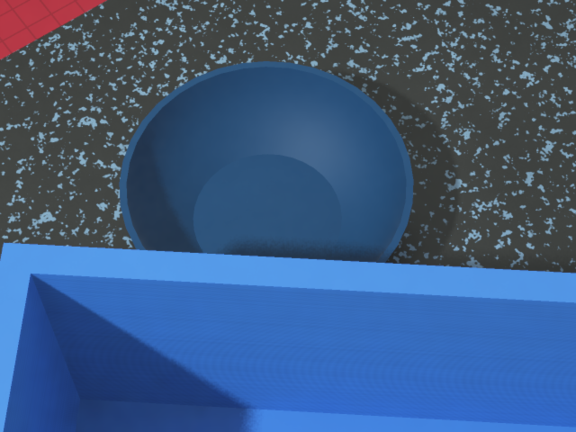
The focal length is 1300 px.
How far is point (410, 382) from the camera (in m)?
0.497
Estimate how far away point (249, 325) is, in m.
0.459
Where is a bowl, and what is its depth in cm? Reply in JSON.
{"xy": [267, 168], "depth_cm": 58.6}
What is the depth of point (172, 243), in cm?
55.9
